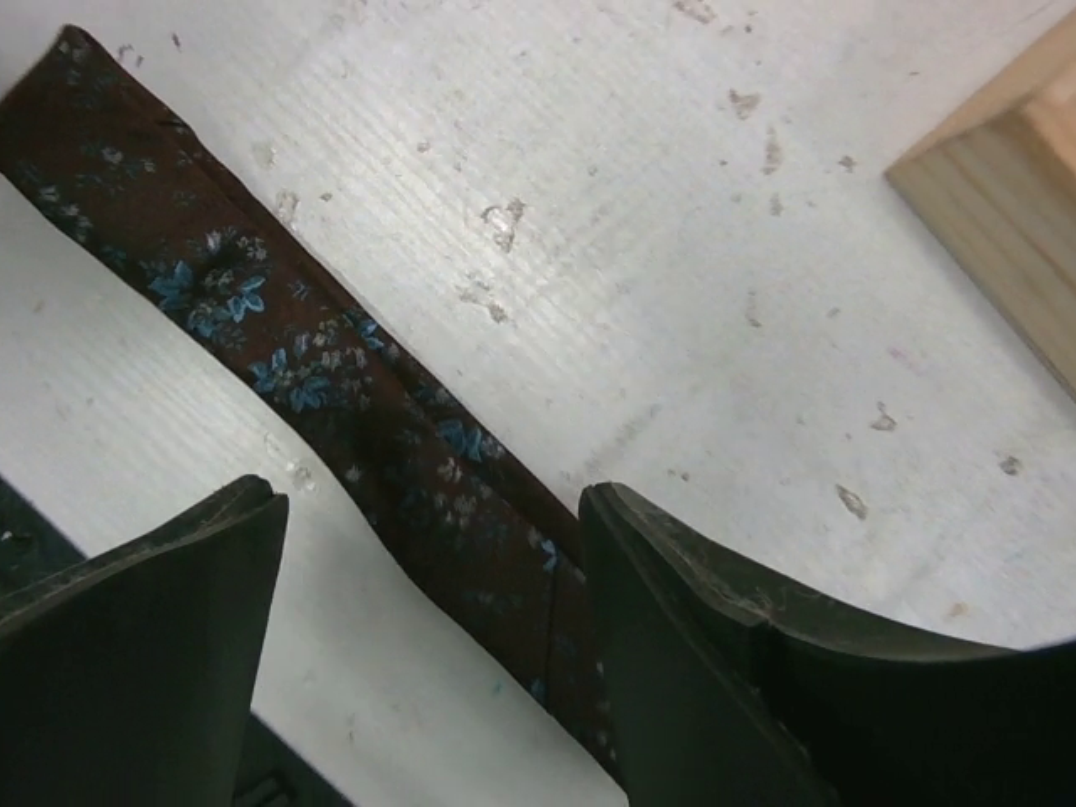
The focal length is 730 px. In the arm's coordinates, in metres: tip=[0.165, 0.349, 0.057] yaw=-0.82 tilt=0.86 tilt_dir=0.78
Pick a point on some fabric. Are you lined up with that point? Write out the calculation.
Fabric: at (84, 142)
Going straight down, the gripper lands at: (435, 471)
Offset right in the picture ≈ -0.094 m
Offset up in the picture ≈ 0.087 m
Picture right, in the arm's axes = (cos(yaw), sin(yaw)) = (cos(-0.82), sin(-0.82)) = (0.682, -0.731)
Picture up, in the arm's axes = (-sin(yaw), cos(yaw)) = (0.731, 0.682)
Move = offset right × picture right + offset up × picture up = -0.094 × (0.682, -0.731) + 0.087 × (0.731, 0.682) = (-0.001, 0.128) m
Target = tip + move = (0.165, 0.349) + (-0.001, 0.128) = (0.164, 0.477) m
Length of the move = √((-0.001)² + 0.128²) = 0.128 m
Lined up (within 0.02 m)? 0.128 ≥ 0.02, so no
